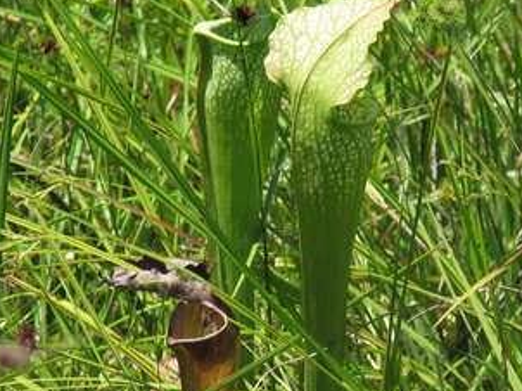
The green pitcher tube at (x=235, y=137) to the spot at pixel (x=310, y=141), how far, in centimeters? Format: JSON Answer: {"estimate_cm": 15.0}
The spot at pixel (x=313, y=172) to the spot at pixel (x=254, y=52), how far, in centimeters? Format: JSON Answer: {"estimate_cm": 18.1}
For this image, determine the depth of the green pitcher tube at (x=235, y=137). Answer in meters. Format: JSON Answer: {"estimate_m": 1.613}
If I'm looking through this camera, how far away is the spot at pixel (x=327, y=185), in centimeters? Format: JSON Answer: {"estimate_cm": 148.1}
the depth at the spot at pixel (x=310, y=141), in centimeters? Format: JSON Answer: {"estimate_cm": 147.6}
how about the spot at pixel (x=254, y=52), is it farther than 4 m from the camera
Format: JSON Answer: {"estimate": false}
